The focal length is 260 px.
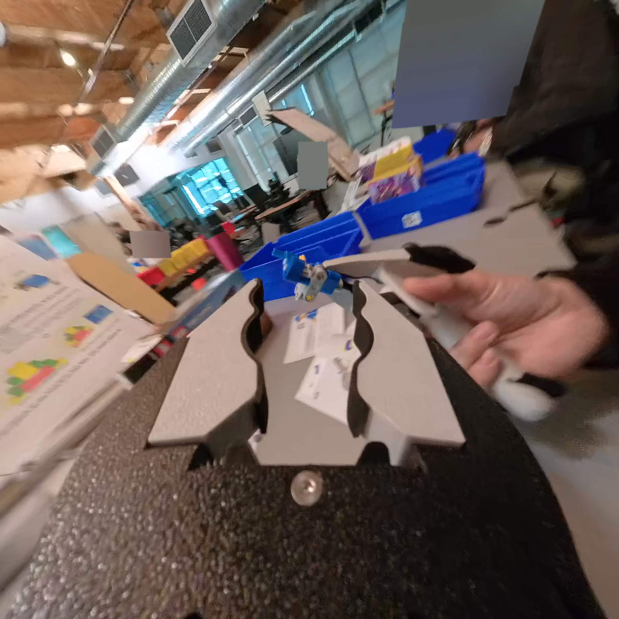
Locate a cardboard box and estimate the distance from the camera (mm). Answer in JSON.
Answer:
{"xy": [123, 288], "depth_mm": 456}

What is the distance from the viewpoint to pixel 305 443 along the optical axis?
0.285 metres

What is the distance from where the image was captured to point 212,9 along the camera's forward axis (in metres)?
2.815

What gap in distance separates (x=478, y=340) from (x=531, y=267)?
27.0 centimetres

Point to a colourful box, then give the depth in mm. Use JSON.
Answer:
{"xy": [392, 174], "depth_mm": 679}

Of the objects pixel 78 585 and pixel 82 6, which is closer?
pixel 78 585

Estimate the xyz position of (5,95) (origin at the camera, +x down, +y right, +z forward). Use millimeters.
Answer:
(-2556, -3636, 3108)

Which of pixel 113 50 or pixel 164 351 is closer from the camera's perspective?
pixel 164 351

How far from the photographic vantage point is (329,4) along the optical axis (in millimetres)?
4169

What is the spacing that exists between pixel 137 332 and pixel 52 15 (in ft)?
13.933

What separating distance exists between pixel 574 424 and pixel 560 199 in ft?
3.143

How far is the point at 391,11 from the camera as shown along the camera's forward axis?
184.83 inches

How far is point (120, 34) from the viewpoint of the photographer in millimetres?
3039

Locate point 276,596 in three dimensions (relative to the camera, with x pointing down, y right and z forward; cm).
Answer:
(4.2, -0.5, 3.8)

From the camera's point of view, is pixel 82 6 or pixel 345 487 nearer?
pixel 345 487

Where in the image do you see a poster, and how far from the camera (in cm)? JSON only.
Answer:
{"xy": [50, 335], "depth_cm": 37.2}

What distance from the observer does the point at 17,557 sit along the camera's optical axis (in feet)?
1.090

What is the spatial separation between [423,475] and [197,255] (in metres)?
2.211

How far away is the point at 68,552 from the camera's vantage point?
4.5 centimetres

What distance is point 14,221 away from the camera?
4988 mm
